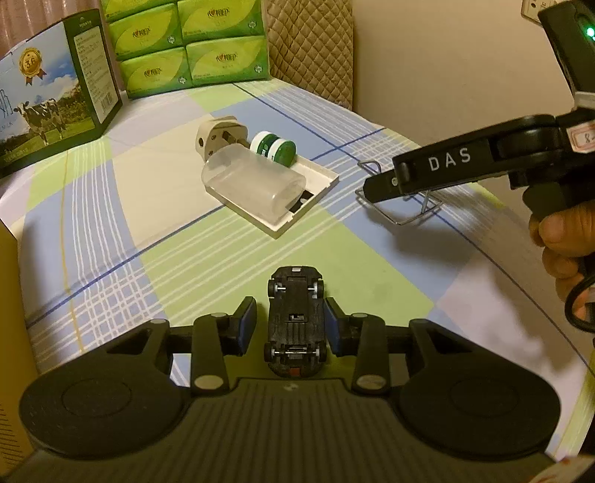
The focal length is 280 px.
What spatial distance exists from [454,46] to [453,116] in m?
0.206

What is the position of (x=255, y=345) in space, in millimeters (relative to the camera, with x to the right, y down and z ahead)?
(-21, 66, 158)

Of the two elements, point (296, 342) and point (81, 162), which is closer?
point (296, 342)

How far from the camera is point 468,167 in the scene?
0.098 m

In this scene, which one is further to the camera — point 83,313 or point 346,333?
point 83,313

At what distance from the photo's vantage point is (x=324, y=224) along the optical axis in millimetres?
219

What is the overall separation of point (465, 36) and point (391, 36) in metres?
0.233

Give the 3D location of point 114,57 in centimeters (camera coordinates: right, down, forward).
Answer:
(-31.6, -32.0, 34.5)

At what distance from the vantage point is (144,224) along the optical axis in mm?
220

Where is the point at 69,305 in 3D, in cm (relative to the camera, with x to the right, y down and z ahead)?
(-17.9, 5.7, 16.7)

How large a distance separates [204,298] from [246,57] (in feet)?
1.262

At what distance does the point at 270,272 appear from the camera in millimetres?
192

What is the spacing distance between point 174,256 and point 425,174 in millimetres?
179

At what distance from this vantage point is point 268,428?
46 millimetres

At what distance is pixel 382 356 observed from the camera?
0.234 feet

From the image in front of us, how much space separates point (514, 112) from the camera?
47.3cm

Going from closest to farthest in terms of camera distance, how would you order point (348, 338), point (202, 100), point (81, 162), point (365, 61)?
point (348, 338)
point (81, 162)
point (202, 100)
point (365, 61)

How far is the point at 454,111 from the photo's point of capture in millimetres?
618

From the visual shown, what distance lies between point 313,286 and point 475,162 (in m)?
0.104

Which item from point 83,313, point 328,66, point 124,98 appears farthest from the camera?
point 328,66

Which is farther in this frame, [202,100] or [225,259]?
[202,100]

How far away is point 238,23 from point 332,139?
25.1 cm

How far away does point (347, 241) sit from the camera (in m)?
0.208
